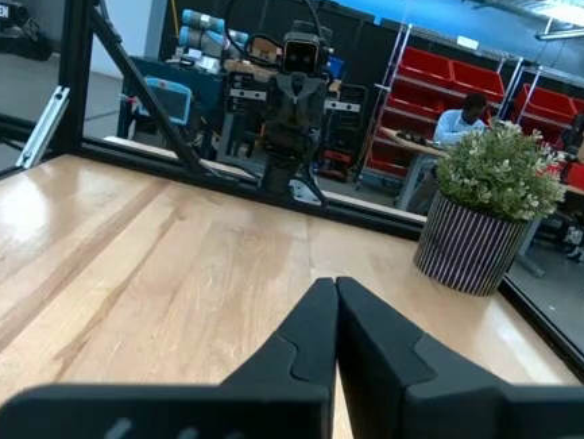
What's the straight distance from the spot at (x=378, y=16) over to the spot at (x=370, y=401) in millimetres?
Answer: 4846 mm.
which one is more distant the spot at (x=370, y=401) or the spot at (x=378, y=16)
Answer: The spot at (x=378, y=16).
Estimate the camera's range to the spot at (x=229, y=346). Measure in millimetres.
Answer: 370 mm.
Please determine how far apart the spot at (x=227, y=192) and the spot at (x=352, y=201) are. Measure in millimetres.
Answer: 243 mm.
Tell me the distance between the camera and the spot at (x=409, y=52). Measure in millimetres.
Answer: 4135 mm.
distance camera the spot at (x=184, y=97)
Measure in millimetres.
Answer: 2539 mm.
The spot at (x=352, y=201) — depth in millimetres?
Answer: 833 mm.
